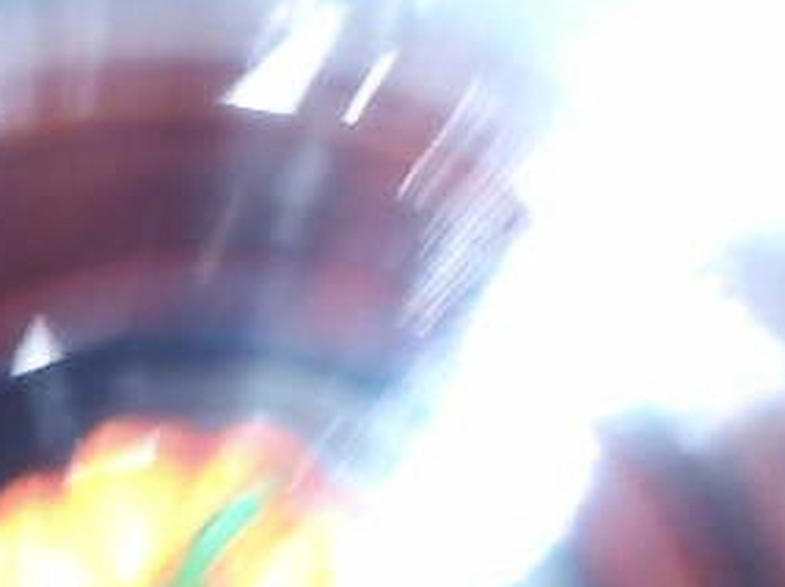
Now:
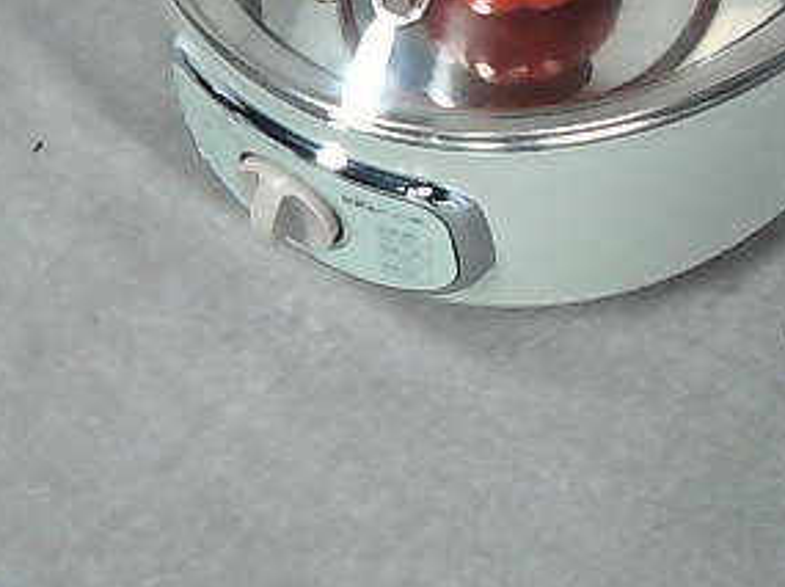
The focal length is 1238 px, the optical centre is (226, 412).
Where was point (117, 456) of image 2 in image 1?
out of view
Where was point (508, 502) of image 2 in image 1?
out of view
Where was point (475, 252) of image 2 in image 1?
out of view
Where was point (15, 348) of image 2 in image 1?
out of view
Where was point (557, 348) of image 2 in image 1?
out of view
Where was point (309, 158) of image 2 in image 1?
out of view
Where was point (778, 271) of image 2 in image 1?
out of view
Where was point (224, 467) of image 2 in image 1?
out of view
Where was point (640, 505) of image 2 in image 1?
out of view
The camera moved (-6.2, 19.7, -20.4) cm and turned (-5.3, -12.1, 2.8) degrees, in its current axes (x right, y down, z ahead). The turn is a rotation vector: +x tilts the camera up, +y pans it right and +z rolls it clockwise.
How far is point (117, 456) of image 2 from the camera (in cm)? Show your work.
Match in image 1: out of view, so can't triangulate
Estimated depth ≈ 47.5 cm
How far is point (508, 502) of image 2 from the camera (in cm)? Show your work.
Match in image 1: out of view, so can't triangulate
Estimated depth ≈ 43.7 cm
